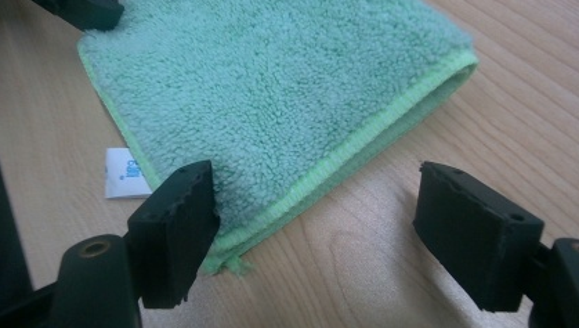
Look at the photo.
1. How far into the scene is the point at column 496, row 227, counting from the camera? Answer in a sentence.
Seen from the camera, the point at column 496, row 227 lies at a depth of 6.1 centimeters.
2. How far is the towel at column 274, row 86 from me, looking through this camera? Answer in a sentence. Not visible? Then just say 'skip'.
The camera sees the towel at column 274, row 86 at a depth of 10.1 centimeters.
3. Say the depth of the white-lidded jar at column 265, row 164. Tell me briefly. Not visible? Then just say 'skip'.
skip
